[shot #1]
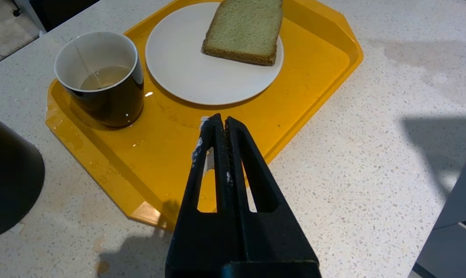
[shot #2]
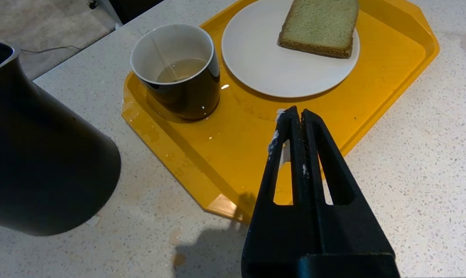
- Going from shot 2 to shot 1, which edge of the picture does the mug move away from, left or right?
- Right.
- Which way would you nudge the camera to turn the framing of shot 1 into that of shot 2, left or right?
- Left.
